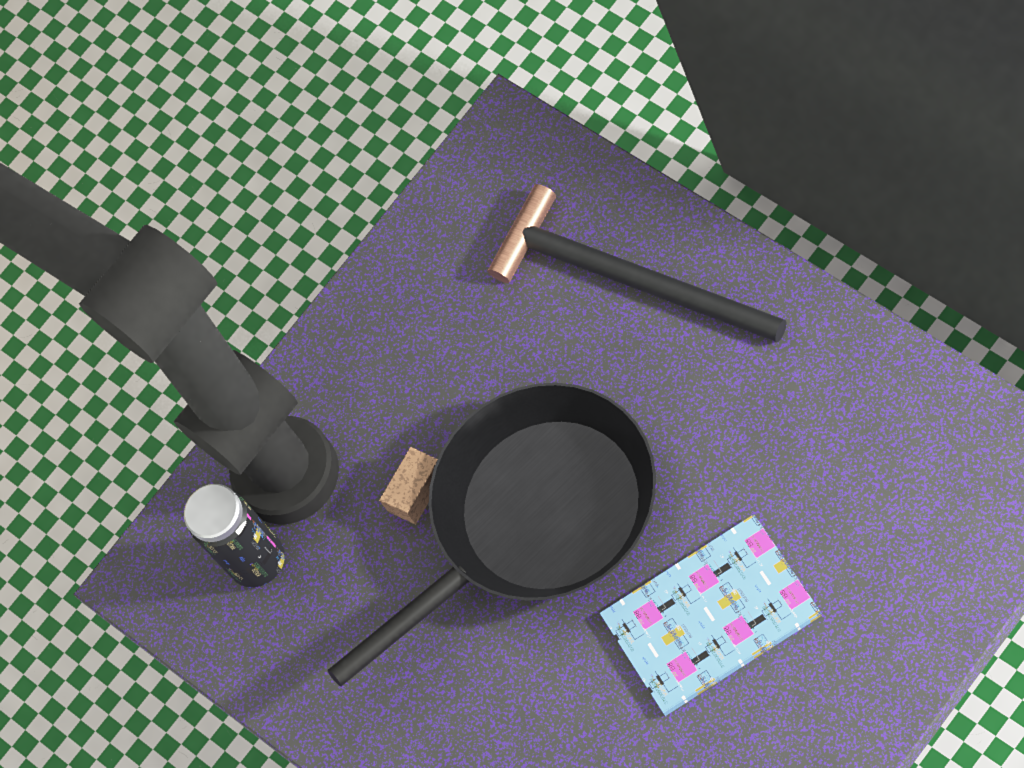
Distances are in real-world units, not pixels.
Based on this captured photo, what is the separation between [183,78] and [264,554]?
1.294 m

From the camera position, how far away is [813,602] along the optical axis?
9.805 ft

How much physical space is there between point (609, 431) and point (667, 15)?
680mm

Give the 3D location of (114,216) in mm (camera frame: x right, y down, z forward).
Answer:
(-552, -233, 4167)

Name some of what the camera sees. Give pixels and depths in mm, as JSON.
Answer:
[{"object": "book", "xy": [710, 614], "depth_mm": 3010}, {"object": "jar", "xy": [234, 535], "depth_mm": 3042}]

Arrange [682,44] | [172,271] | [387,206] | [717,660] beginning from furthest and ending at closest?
[387,206], [682,44], [717,660], [172,271]

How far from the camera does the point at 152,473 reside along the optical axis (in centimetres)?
398.8

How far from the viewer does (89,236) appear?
109.21 inches

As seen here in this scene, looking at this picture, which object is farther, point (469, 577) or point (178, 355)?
point (469, 577)

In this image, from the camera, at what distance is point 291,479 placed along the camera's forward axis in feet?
10.313

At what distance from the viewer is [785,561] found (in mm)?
3013

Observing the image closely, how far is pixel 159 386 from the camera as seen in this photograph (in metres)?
4.039

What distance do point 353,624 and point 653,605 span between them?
12.61 inches

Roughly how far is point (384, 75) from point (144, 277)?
1.490m

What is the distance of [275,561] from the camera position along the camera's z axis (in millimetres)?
3136

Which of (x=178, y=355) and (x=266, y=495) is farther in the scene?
(x=266, y=495)

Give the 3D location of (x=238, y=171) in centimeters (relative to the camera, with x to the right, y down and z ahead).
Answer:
(-37.8, -29.4, 414.6)

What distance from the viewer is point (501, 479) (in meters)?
3.135
